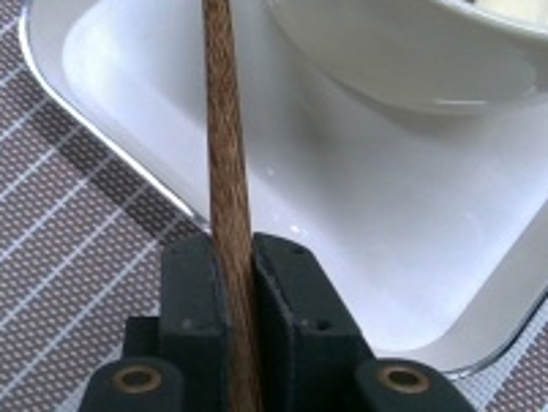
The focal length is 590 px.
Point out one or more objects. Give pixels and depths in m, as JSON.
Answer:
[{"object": "brown wooden chopstick", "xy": [222, 129], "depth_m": 0.125}, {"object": "white square plate", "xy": [478, 236], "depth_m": 0.173}]

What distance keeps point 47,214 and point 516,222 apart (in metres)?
0.129

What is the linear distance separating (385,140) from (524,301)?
0.056 metres

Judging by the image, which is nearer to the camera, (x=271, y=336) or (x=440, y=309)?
(x=271, y=336)

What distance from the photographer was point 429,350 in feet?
0.510

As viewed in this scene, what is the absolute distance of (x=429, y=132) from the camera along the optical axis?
0.595ft

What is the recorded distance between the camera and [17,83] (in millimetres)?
163

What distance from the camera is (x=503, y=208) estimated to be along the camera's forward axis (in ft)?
0.583

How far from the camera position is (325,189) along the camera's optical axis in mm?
169

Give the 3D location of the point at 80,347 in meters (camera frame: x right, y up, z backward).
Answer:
(-0.048, -0.035, -0.141)

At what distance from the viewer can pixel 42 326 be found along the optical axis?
141mm

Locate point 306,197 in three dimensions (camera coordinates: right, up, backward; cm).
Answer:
(0.8, 0.2, -16.7)

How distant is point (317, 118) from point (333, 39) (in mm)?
37

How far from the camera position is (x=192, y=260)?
9.7 centimetres

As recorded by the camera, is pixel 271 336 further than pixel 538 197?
No

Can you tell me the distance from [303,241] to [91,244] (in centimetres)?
5.7

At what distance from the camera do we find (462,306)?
16.5cm

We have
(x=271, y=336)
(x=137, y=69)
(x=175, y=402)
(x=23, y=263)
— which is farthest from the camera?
(x=137, y=69)
